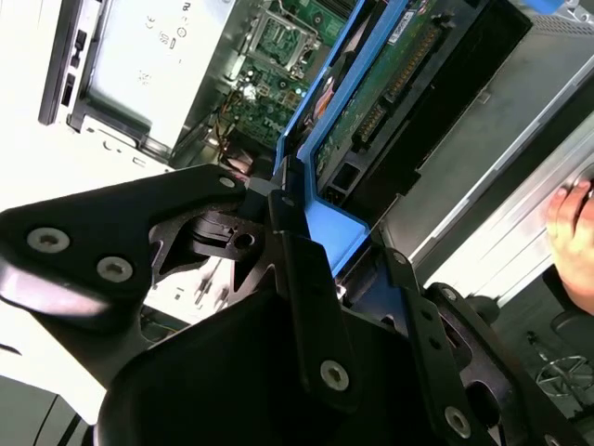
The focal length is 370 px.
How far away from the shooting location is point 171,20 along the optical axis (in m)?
0.260

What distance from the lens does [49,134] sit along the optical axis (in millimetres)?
298

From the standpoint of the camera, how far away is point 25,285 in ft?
0.200

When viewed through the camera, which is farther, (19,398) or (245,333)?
(19,398)

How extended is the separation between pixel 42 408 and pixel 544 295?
6.261 ft

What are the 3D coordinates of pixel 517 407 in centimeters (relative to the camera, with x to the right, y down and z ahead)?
(5.4, 4.5, 8.9)

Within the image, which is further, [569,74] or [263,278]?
[569,74]

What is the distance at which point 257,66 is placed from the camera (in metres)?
0.401

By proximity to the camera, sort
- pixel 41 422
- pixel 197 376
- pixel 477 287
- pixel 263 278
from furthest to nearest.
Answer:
pixel 41 422 → pixel 477 287 → pixel 263 278 → pixel 197 376

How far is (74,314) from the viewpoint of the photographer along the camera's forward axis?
0.207 feet

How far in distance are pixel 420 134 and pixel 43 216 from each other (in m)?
0.111

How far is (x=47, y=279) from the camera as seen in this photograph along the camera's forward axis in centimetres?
6.1

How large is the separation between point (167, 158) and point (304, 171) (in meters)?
0.192

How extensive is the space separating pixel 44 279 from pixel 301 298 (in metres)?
0.047

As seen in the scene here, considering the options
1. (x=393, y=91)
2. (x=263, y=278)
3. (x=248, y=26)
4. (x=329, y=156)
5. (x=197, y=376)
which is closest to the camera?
(x=197, y=376)

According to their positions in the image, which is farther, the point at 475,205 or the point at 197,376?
the point at 475,205

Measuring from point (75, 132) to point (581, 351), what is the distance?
97.5 cm

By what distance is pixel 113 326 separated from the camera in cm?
6.6

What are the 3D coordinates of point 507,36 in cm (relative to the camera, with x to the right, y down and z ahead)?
(6.3, -5.5, 10.8)

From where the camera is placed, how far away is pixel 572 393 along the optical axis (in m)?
1.626

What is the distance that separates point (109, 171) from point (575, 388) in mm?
2071

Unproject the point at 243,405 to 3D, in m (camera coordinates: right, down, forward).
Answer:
(-0.009, 0.031, 0.061)

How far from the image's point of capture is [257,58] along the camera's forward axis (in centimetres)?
39.3
